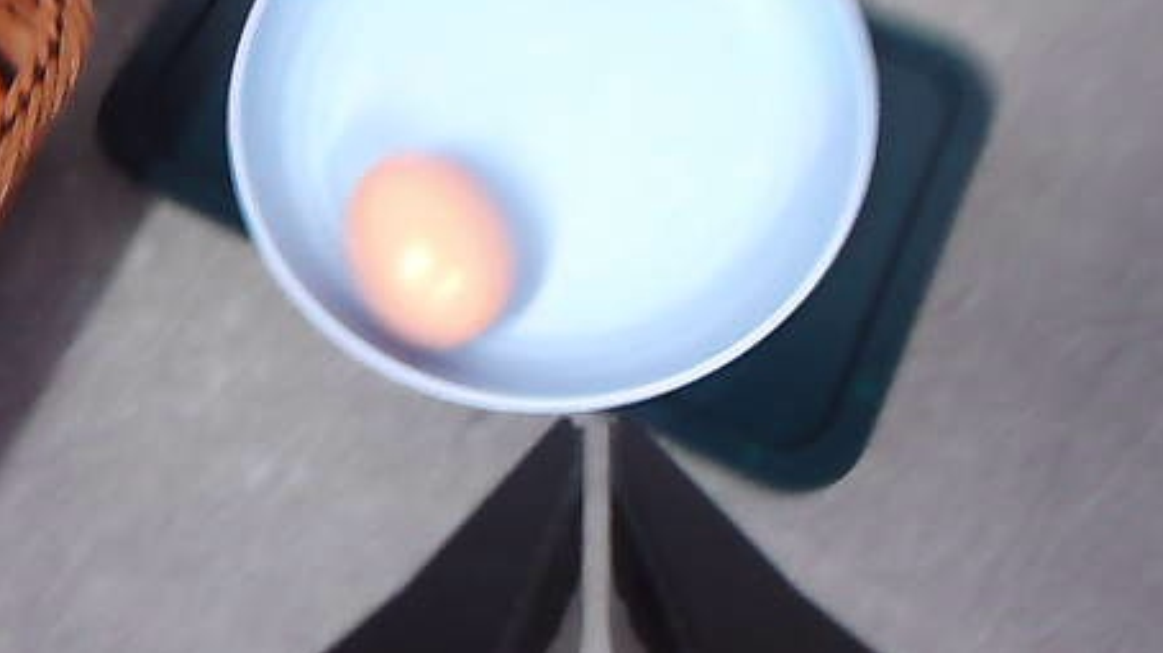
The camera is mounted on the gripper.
<question>Would you mind estimating how wide the egg @ (429, 239) is? Roughly is fine.</question>
<answer>About 5 centimetres.</answer>
<question>How far away does the egg @ (429, 239) sit from the point where this was shot? Roughly is fine.</question>
<answer>About 33 centimetres.</answer>
<question>Tell me the distance from the camera to the black tray @ (787, 413). Roughly is fine.</question>
<answer>About 35 centimetres.</answer>
<question>Compute the norm of the vector from the black tray @ (787, 413) to the egg @ (429, 239). Roughly is fine.</question>
<answer>About 12 centimetres.</answer>
